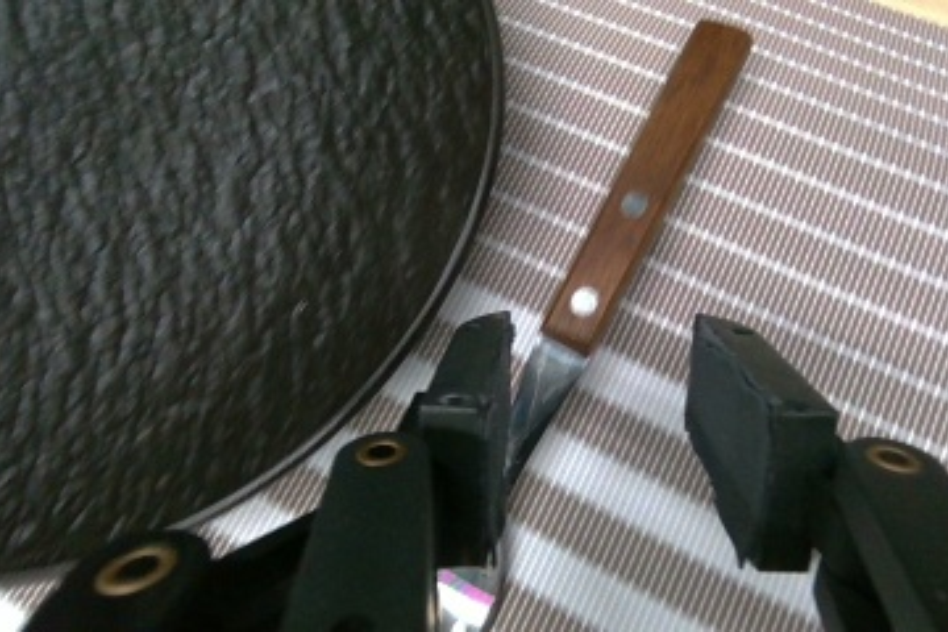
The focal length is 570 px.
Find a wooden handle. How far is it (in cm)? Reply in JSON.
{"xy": [641, 201], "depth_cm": 14.1}
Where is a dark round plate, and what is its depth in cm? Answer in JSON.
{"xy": [243, 146], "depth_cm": 15.3}
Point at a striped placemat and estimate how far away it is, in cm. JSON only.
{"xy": [883, 230], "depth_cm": 14.5}
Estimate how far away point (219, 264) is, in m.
0.14
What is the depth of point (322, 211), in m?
0.14
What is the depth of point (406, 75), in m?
0.15
